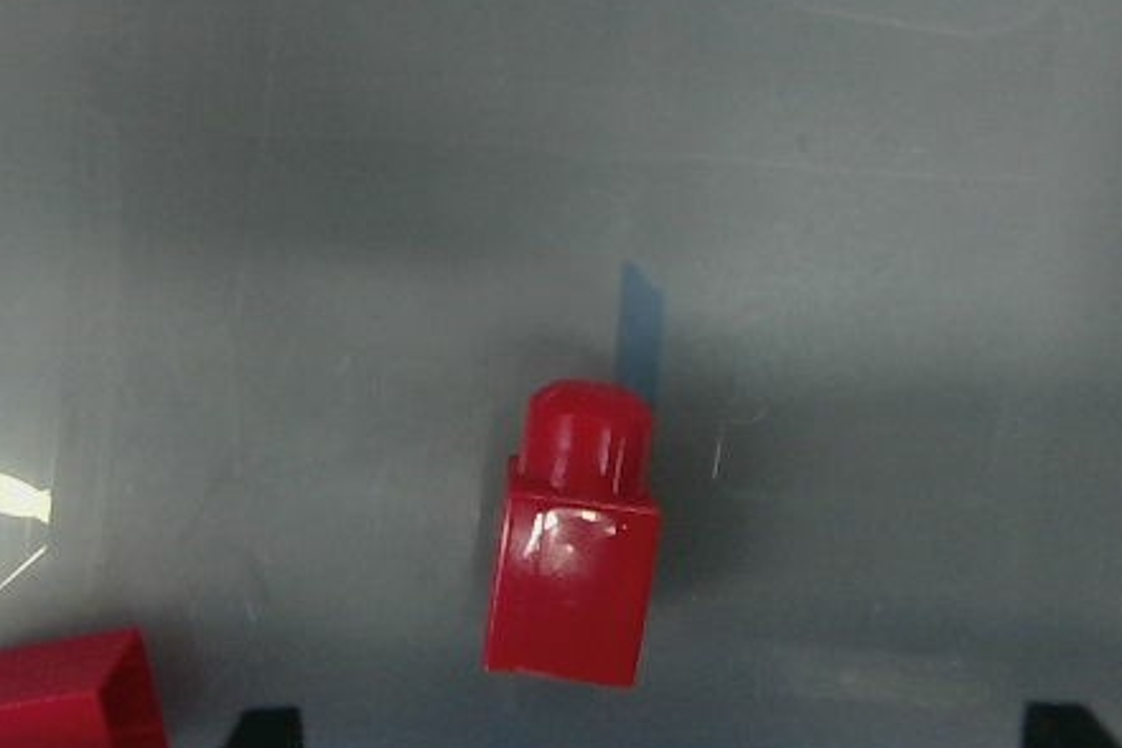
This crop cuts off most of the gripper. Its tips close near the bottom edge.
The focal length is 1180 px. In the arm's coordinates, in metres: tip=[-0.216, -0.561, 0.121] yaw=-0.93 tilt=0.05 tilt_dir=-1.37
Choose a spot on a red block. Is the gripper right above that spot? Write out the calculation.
Red block: pixel (573, 586)
Spot straight below the gripper: (623, 540)
Error right in the picture: about -0.010 m
Error up in the picture: about -0.009 m
Picture right, in the arm's axes = (cos(yaw), sin(yaw)) = (cos(-0.93), sin(-0.93)) = (0.598, -0.802)
Picture up, in the arm's axes = (-sin(yaw), cos(yaw)) = (0.802, 0.598)
Move = error right * picture right + error up * picture up = -0.010 * (0.598, -0.802) + (-0.009) * (0.802, 0.598) = (-0.013, 0.003) m
New position = tip + move = (-0.216, -0.561) + (-0.013, 0.003) = (-0.229, -0.558) m
Length of the move = sqrt((-0.013)^2 + 0.003^2) = 0.013 m
Lined up (within 0.02 m)? 0.013 < 0.02, so yes
